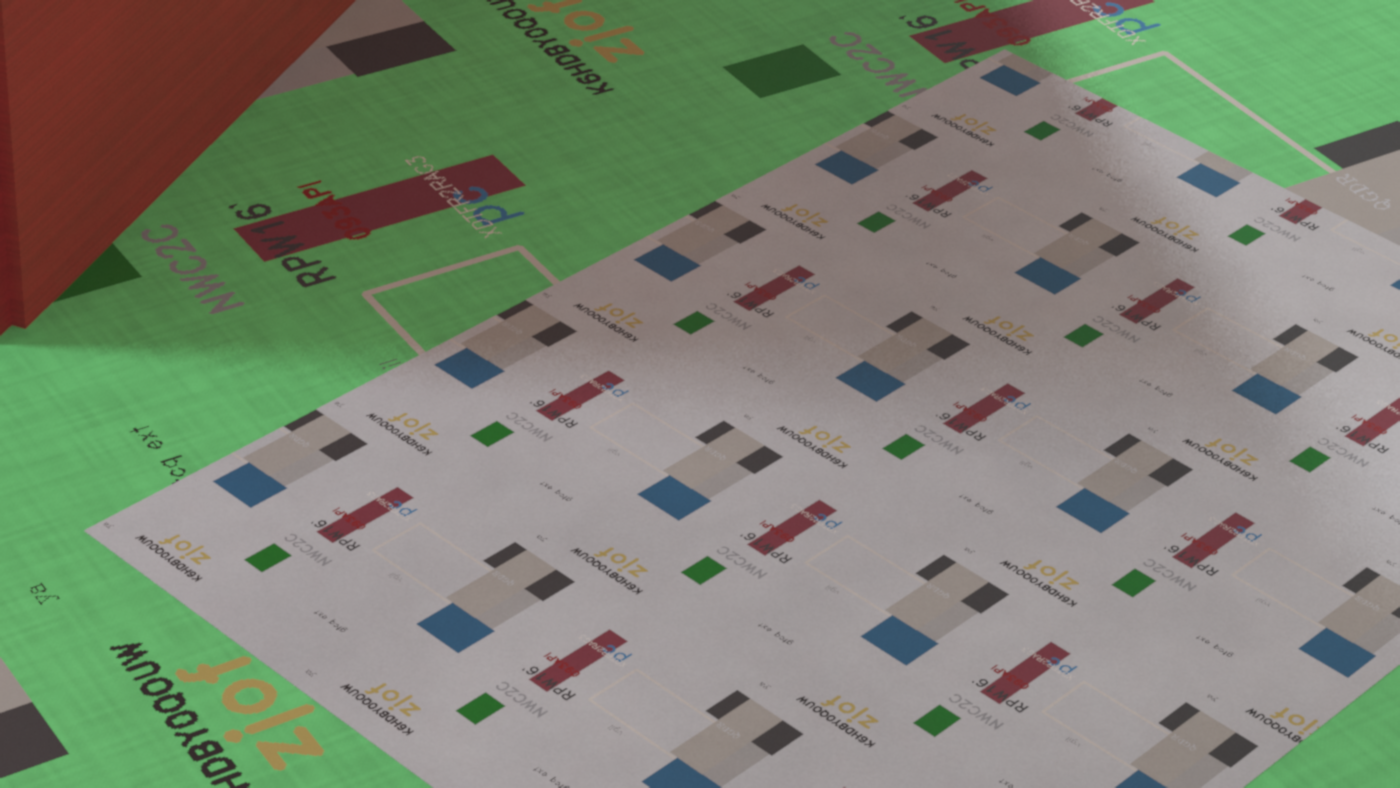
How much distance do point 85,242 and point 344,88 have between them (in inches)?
3.90

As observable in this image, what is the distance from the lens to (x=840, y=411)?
2.417ft

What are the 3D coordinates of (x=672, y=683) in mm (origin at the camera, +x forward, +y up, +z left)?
(660, -57, 5)

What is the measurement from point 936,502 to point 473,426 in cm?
10.1

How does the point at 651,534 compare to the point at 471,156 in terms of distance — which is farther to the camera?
the point at 471,156

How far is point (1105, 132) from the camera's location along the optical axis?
33.01 inches

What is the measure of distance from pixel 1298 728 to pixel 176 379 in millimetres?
252

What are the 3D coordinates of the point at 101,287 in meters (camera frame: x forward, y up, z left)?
(0.759, 0.024, 0.135)

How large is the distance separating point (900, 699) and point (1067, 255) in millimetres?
168

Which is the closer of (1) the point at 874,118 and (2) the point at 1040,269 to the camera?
(2) the point at 1040,269

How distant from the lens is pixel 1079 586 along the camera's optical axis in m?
0.69

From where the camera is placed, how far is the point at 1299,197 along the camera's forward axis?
819 mm

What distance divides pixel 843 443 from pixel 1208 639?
0.09 m

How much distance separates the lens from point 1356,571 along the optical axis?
0.70 metres

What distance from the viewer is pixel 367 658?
661 millimetres

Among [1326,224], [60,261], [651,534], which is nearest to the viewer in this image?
[651,534]

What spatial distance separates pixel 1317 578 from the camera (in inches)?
27.50

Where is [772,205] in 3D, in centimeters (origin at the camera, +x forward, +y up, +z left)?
(80.3, 4.5, -1.7)

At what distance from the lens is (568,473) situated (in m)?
0.71

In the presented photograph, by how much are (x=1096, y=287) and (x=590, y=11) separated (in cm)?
16.9

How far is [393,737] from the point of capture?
0.64 metres

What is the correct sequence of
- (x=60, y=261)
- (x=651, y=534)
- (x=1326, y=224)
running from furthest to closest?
(x=1326, y=224) > (x=60, y=261) > (x=651, y=534)
